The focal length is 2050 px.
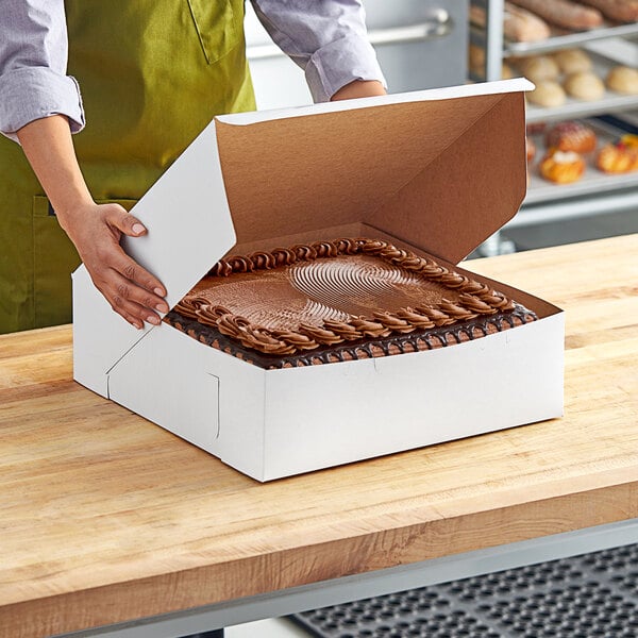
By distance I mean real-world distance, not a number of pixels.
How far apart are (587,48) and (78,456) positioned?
4380mm

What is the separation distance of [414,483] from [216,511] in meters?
0.19

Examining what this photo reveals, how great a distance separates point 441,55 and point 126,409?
3.44 m

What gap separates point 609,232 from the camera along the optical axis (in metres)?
6.47

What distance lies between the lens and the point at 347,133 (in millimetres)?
2003

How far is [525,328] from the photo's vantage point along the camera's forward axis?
1.97 m

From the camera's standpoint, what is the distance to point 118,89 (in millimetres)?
2842

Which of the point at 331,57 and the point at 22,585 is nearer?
the point at 22,585

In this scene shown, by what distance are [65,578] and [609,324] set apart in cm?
104

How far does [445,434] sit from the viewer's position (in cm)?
196

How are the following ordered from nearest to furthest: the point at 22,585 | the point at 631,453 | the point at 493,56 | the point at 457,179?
the point at 22,585
the point at 631,453
the point at 457,179
the point at 493,56

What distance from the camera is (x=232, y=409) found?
1.85 m

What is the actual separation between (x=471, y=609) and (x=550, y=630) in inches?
5.9

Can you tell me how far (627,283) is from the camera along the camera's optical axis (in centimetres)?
266

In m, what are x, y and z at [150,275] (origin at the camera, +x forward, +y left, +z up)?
(1.94, 0.16, 0.04)

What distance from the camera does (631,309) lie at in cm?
252

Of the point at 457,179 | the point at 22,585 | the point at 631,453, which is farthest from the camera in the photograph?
the point at 457,179

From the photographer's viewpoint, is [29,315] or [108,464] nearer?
[108,464]

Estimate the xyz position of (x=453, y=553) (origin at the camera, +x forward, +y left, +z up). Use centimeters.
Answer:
(176, -12, -20)

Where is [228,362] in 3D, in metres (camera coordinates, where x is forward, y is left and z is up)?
(1.83, 0.08, -0.04)

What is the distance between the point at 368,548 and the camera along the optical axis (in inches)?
67.4

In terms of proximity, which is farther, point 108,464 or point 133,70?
point 133,70

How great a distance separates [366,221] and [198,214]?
65 cm
